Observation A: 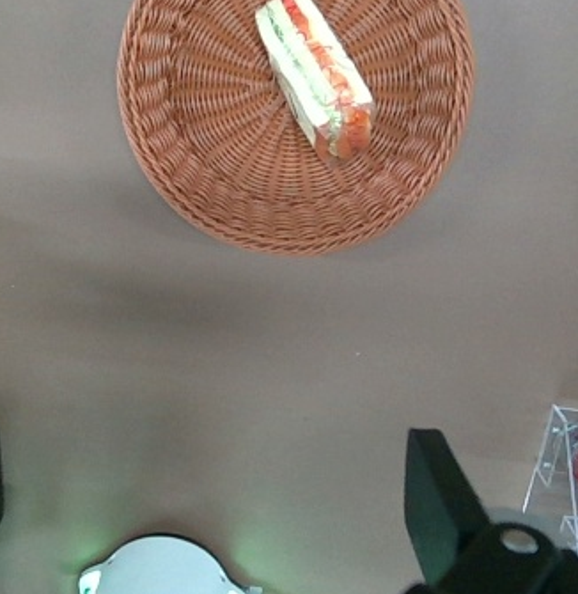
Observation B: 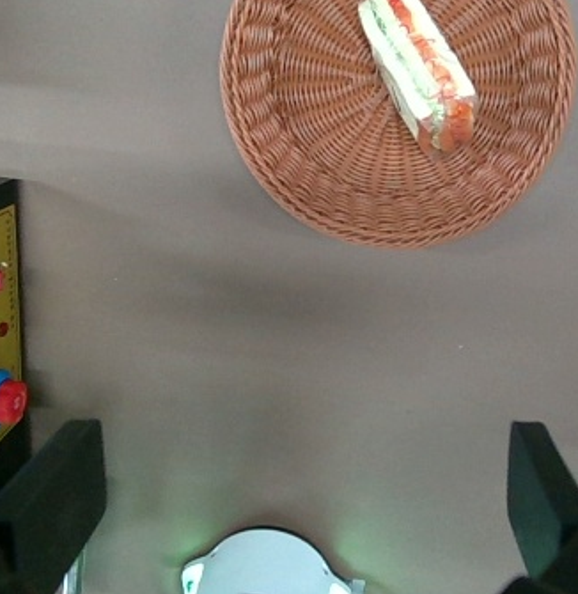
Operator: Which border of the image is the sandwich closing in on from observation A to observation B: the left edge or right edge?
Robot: right edge
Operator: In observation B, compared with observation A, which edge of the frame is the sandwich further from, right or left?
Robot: left
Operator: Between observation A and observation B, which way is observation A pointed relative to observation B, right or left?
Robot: right
